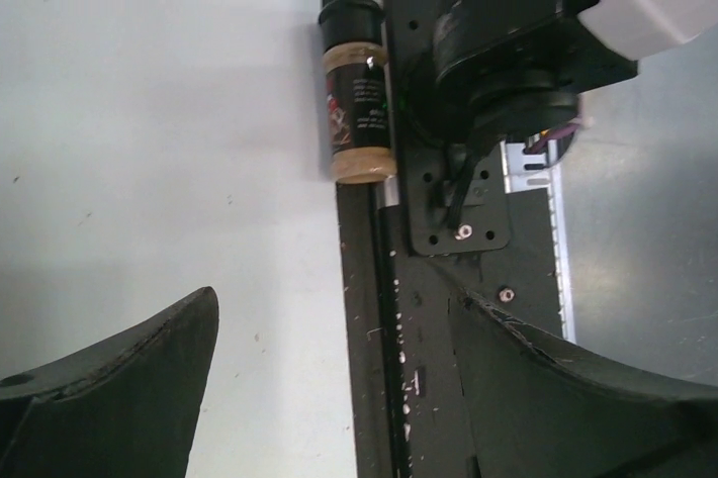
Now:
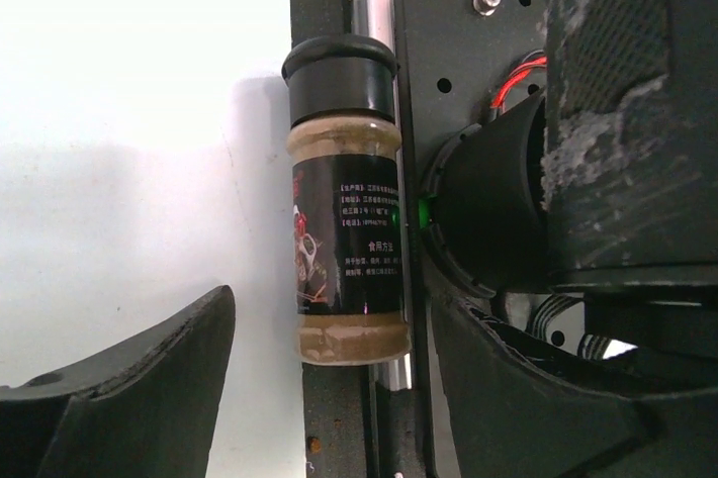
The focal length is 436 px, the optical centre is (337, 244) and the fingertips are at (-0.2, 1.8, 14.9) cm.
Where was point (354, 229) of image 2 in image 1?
[361, 103]
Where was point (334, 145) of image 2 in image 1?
[349, 58]
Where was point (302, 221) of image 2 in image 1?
[334, 102]
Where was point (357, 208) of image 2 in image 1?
[363, 92]
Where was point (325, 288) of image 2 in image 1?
[348, 135]
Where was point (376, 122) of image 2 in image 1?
[372, 46]
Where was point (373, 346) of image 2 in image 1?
[373, 164]
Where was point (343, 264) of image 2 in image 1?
[356, 121]
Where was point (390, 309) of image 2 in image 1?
[382, 145]
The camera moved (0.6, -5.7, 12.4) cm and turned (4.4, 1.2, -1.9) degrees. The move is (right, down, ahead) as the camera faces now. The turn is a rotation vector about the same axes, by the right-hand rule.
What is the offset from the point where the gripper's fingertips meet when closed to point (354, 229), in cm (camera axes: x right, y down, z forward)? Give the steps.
Same point in image 1: (361, 103)
Lens distortion: small
With the camera's turn undone = (361, 103) rotated by (-4.4, -1.2, 1.9) degrees = (355, 140)
Parallax in y = 140 − 229 = -89 px
Pixels from centre = 140 − 244 = -104 px
Depth = (focal length × move down − pixels from centre × move ahead) ÷ parallax = (436 × (-5.7) − (-104) × 12.4) ÷ (-89) = (-2485.2 − (-1289.6)) ÷ (-89) = -1195.6 ÷ (-89) = 13.4 cm
Right of the camera = (x − centre x) × depth ÷ focal length = (354 − 337) × 13.4 ÷ 436 = 0.5 cm
Down from the camera = (y − centre y) × depth ÷ focal length = (229 − 244) × 13.4 ÷ 436 = -0.5 cm
Offset = (right, down, depth) − fingertips = (0.5, -0.5, 13.4) − (-0.2, 1.8, 14.9) = (0.7, -2.3, -1.5) cm
Between the fingers? no
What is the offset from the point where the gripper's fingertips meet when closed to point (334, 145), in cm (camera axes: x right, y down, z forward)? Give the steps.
Same point in image 1: (349, 58)
Lens distortion: small
With the camera's turn undone = (349, 58) rotated by (-4.4, -1.2, 1.9) degrees = (345, 97)
Parallax in y = 97 − 145 = -48 px
Pixels from centre = 97 − 244 = -147 px
Depth = (focal length × move down − pixels from centre × move ahead) ÷ parallax = (436 × (-5.7) − (-147) × 12.4) ÷ (-48) = (-2485.2 − (-1822.8)) ÷ (-48) = -662.4 ÷ (-48) = 13.8 cm
Right of the camera = (x − centre x) × depth ÷ focal length = (334 − 337) × 13.8 ÷ 436 = -0.1 cm
Down from the camera = (y − centre y) × depth ÷ focal length = (145 − 244) × 13.8 ÷ 436 = -3.1 cm
Offset = (right, down, depth) − fingertips = (-0.1, -3.1, 13.8) − (-0.2, 1.8, 14.9) = (0.1, -4.9, -1.1) cm
Between the fingers? no
